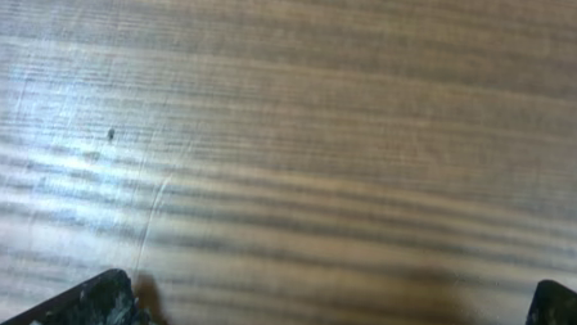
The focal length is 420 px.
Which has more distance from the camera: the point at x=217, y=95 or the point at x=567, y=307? the point at x=217, y=95
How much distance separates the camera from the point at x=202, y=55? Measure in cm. about 12.2 cm
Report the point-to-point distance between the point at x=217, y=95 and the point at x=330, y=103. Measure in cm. about 3.2 cm
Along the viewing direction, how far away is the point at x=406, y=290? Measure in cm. about 10.7 cm
